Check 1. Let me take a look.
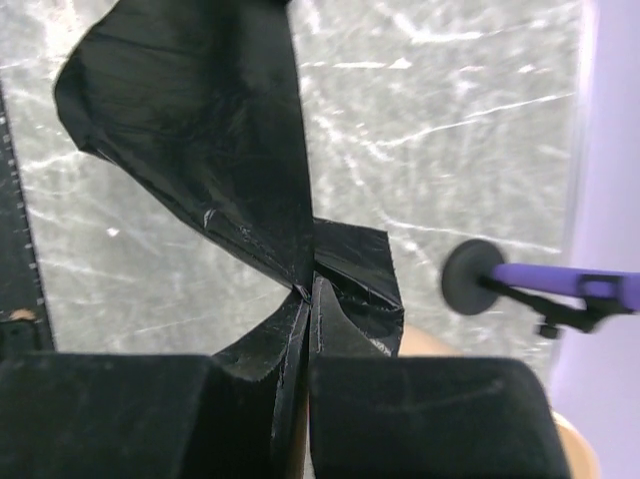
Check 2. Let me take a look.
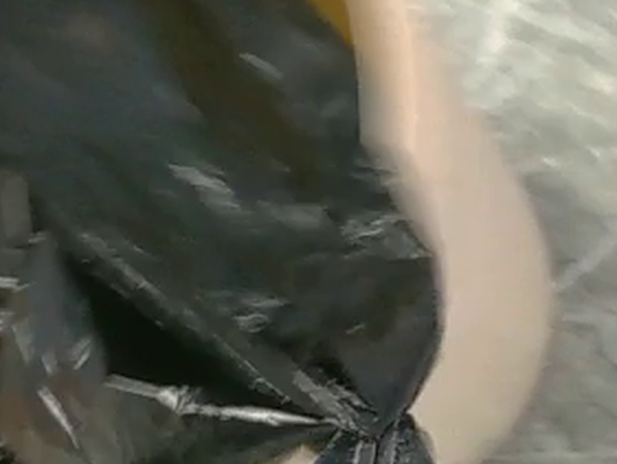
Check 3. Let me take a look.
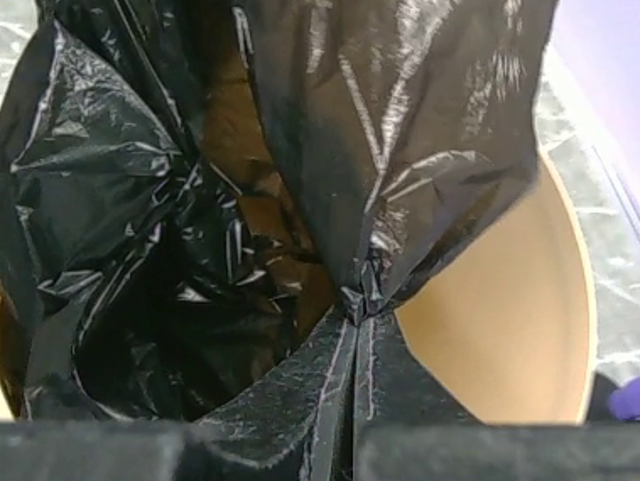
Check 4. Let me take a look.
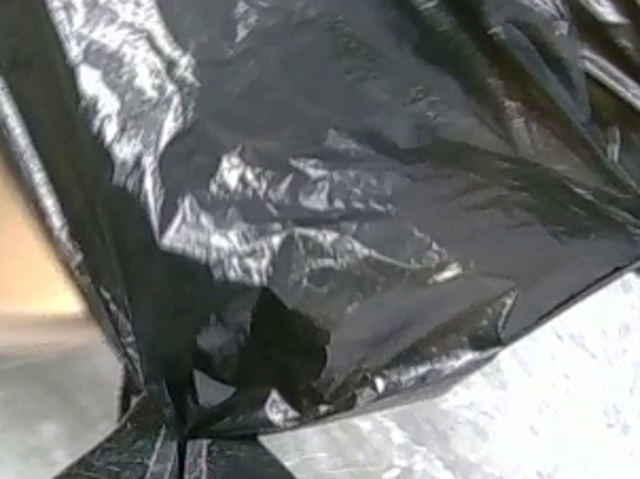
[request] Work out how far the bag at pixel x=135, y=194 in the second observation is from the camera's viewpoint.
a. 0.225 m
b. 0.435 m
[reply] a.
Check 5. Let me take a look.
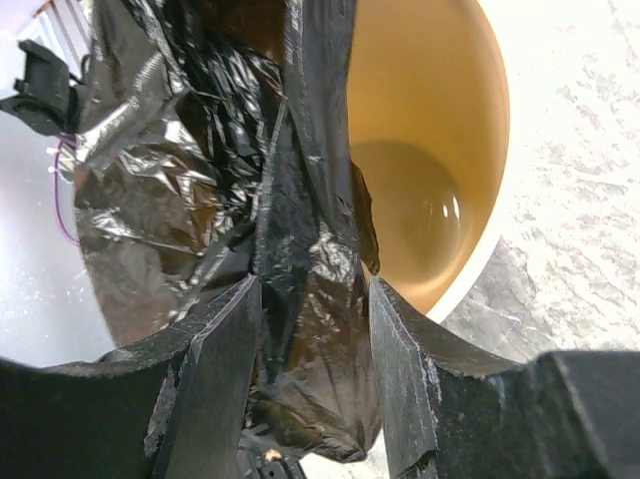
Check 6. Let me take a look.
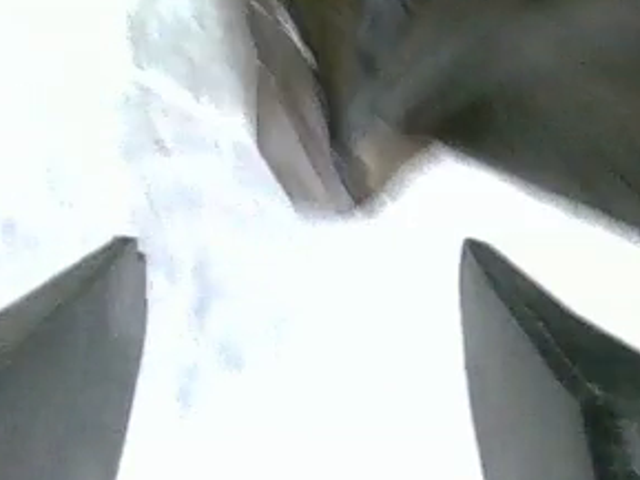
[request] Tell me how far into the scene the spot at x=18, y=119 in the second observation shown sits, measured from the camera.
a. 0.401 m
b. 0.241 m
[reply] b.
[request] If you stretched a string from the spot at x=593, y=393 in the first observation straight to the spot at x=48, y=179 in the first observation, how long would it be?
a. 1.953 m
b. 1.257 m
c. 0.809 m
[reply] c.
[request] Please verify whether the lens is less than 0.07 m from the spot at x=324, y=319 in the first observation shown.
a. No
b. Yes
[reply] a.
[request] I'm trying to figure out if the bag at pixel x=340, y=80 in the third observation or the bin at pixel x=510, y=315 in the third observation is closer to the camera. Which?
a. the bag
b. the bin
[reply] a.
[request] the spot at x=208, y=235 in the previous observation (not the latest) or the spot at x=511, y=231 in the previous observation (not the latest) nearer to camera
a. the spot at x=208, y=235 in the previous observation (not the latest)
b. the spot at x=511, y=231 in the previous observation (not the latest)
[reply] a.
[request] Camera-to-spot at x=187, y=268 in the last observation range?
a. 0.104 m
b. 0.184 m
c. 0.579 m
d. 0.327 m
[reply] b.
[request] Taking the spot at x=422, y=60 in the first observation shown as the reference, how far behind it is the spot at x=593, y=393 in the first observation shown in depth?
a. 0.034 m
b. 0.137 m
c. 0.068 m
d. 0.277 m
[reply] b.
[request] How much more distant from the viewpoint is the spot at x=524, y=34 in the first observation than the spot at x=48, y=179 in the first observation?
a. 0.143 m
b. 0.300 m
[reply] a.
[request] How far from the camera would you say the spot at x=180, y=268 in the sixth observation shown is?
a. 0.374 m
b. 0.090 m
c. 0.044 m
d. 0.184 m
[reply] d.
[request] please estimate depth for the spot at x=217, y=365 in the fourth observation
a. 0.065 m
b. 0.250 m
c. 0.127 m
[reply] c.
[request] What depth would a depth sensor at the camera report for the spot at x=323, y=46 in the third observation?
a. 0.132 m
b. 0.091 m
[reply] a.
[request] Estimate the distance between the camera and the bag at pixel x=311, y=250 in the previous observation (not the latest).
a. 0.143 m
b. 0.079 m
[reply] a.
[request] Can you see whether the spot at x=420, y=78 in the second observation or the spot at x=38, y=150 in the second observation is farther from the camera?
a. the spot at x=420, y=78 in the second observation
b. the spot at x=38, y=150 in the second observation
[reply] b.
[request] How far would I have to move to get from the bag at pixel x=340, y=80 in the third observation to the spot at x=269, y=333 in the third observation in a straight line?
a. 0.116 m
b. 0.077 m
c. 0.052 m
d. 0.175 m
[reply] b.
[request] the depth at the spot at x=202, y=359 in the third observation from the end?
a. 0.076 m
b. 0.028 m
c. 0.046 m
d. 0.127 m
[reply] d.
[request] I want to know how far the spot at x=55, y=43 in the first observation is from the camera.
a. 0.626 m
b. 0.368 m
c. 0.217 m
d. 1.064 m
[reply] b.
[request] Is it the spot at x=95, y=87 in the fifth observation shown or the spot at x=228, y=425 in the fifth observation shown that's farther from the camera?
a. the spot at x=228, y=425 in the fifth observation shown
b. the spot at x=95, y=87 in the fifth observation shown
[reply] b.
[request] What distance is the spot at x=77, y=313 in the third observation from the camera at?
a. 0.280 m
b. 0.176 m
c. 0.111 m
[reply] b.
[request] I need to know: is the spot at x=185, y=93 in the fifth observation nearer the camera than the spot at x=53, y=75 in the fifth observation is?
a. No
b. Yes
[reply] b.
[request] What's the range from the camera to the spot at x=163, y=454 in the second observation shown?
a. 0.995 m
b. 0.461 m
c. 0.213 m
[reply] c.
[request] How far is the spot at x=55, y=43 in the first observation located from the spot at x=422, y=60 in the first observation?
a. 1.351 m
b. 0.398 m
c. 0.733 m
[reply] b.
